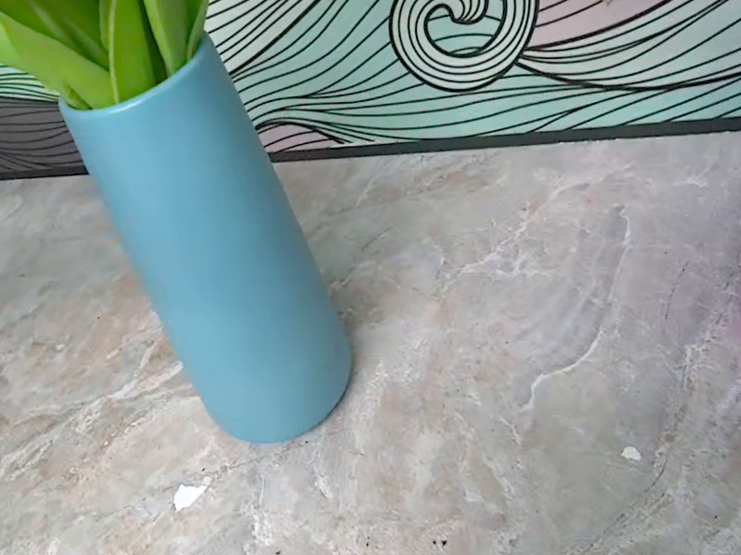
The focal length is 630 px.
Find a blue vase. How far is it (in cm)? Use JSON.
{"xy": [170, 150], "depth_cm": 26.3}
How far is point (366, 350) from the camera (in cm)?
42.6
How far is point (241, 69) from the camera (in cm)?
59.4
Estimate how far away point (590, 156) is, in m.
0.485
